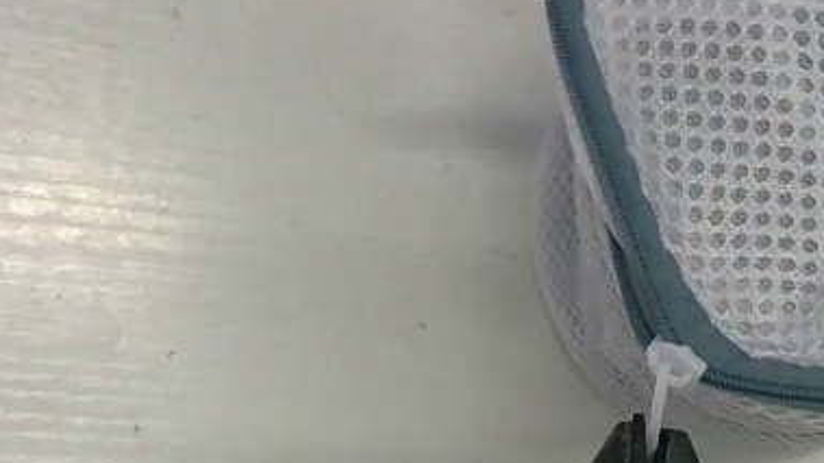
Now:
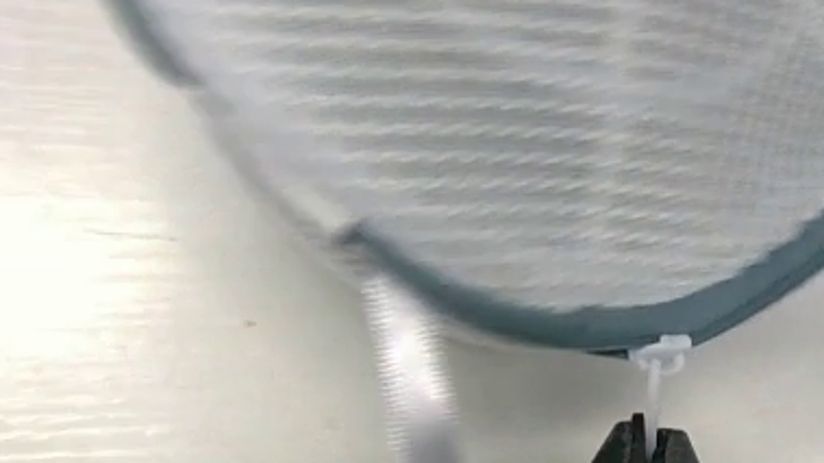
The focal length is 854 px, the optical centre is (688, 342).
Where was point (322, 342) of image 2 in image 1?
[479, 351]
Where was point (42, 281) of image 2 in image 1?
[246, 265]
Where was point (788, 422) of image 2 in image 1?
out of view
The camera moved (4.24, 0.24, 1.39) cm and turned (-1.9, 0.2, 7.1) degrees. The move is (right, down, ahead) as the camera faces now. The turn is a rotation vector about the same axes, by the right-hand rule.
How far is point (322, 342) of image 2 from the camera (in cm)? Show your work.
In image 1: (479, 351)
Lens distortion: small
Corrected for the turn = (479, 351) rotated by (1.9, -0.2, -7.1) degrees = (477, 349)
Disparity in x = 477 - 322 = 155 px
Pixels from centre = 477 - 688 = -211 px
Depth = (focal length * move right - pixels from centre * move ahead) / disparity = (854 * 4.24 - (-211) * 1.39) / 155 = (3620.96 - (-293.29)) / 155 = 3914.25 / 155 = 25.3 cm
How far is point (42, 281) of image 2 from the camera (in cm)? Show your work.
In image 1: (246, 265)
Lens distortion: too large to triangulate
Depth by eye ~ 21.6 cm
